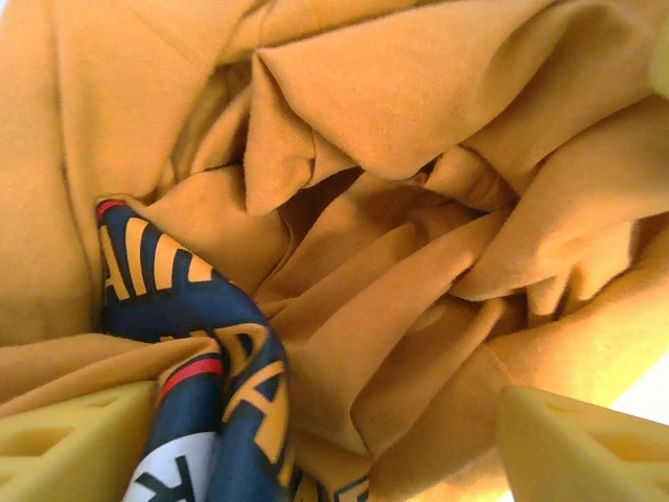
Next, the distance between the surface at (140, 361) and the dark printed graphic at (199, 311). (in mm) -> Roughly 16 millimeters in a straight line.
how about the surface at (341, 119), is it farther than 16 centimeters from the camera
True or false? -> False.
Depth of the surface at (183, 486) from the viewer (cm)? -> That's 6.5 centimeters.
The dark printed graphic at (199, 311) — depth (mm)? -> It's 92 millimeters away.
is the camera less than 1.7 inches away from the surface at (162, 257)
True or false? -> False.
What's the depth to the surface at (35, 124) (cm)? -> Depth: 10.2 centimeters.
